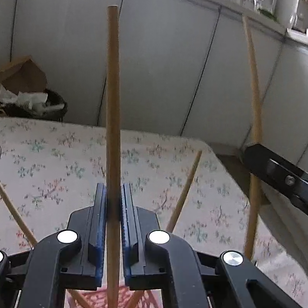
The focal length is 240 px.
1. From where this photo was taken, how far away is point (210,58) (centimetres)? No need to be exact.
About 93 cm from the camera.
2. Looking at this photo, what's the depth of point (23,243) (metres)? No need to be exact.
Somewhere near 0.27 m.
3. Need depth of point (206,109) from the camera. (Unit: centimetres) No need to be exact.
The camera is 107 cm from point (206,109).
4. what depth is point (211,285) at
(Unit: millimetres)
71 mm from the camera.
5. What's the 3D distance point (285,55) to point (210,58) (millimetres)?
Looks like 413 mm.
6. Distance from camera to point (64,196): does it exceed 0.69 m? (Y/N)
N
